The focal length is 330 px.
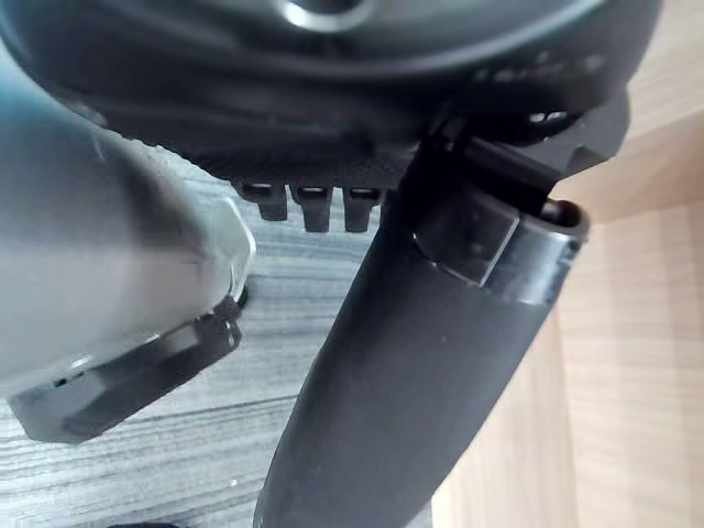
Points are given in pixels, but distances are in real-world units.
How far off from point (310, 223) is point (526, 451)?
2.357 ft

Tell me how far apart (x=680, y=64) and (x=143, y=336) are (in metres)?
0.432

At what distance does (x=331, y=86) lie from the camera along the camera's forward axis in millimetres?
45

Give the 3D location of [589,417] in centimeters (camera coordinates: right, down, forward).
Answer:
(48.6, 29.8, 71.2)

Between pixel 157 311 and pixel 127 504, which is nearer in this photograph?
pixel 157 311

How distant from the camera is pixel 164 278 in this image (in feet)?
0.406

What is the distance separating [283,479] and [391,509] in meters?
0.025

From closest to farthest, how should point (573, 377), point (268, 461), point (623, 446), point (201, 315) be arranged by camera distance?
1. point (201, 315)
2. point (268, 461)
3. point (623, 446)
4. point (573, 377)

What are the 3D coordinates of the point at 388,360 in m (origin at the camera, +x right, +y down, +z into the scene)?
(0.004, 0.013, 0.054)

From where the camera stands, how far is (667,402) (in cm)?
60.0

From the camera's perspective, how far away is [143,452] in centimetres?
40.9

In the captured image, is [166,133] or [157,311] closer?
[166,133]

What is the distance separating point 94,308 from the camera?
0.099m

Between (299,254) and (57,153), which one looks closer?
(57,153)

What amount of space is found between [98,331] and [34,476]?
42.8cm

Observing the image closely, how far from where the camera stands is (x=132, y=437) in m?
0.406

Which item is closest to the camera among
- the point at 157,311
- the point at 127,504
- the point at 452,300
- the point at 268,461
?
the point at 452,300

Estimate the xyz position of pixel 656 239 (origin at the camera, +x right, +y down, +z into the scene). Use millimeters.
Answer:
(556, -77, 626)

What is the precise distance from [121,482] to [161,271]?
42.8 centimetres

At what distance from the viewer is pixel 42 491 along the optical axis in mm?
357

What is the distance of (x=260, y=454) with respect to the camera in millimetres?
476

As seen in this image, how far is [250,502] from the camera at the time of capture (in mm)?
461

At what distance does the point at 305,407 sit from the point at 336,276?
0.508 m
